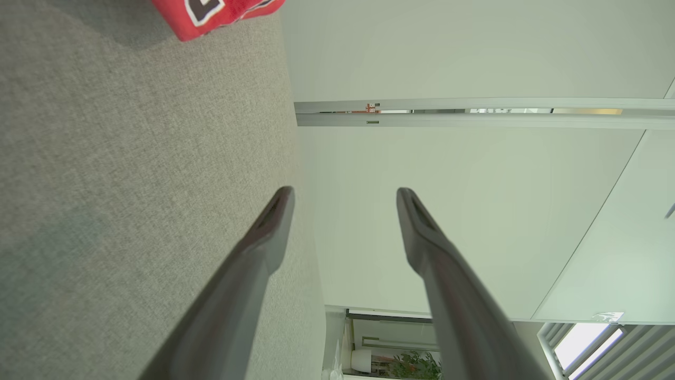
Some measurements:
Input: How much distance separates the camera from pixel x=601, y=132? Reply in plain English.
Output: From where the picture was taken, pixel x=601, y=132 is about 24.7 inches away.
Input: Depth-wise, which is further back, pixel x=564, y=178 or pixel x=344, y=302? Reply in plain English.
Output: Of pixel x=564, y=178 and pixel x=344, y=302, the more distant from the viewpoint is pixel x=344, y=302.
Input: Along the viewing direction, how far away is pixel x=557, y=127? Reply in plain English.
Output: Pixel x=557, y=127 has a depth from the camera of 25.3 inches.
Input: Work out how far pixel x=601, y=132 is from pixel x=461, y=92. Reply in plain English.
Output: As the crow flies, pixel x=601, y=132 to pixel x=461, y=92 is 14.7 inches.
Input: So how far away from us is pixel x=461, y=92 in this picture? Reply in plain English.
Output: Looking through the camera, pixel x=461, y=92 is about 25.5 inches away.
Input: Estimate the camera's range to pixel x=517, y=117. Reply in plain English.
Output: Pixel x=517, y=117 sits 25.3 inches from the camera.
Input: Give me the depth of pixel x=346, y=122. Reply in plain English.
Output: From where the picture was taken, pixel x=346, y=122 is about 29.1 inches away.
